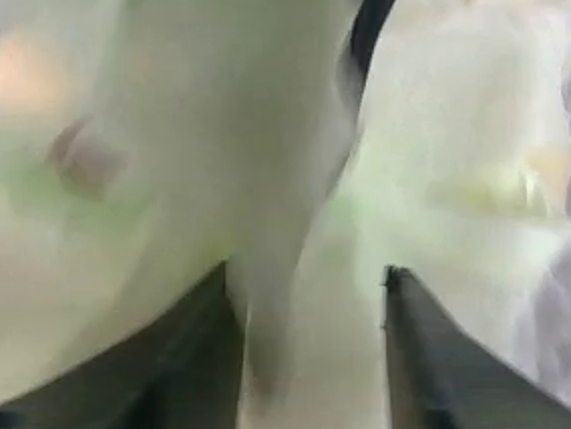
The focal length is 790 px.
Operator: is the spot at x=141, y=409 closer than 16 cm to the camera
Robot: yes
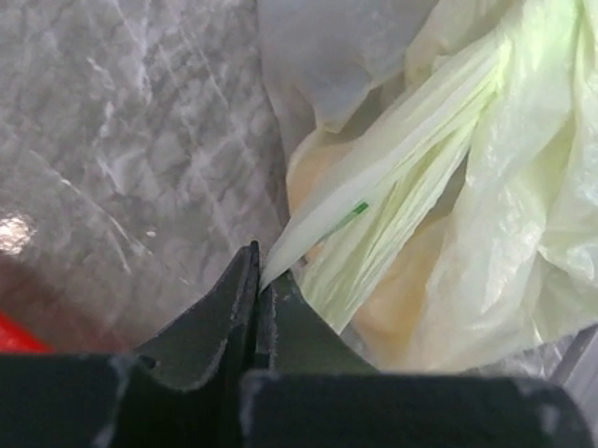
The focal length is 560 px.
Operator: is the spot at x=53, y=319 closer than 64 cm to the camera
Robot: yes
